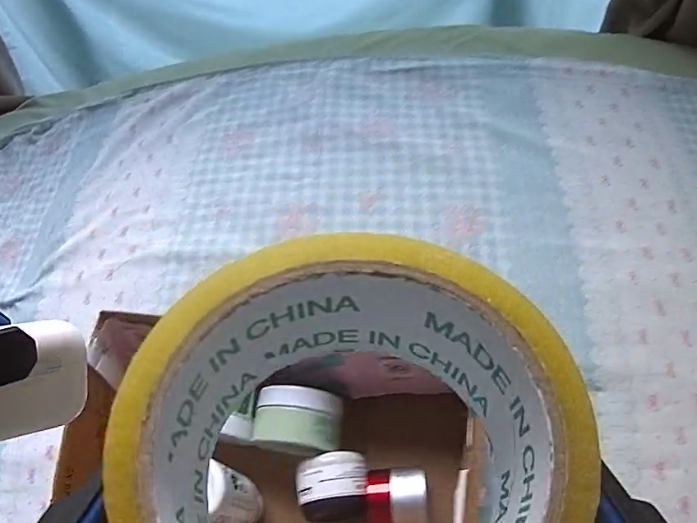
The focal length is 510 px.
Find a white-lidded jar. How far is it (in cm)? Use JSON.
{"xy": [295, 420], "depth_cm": 36.3}
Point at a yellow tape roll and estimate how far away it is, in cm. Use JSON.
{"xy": [418, 301], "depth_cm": 10.2}
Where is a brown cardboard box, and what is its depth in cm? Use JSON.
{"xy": [427, 431], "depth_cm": 40.2}
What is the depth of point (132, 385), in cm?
8.9
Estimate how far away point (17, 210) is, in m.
0.63
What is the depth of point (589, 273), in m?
0.44
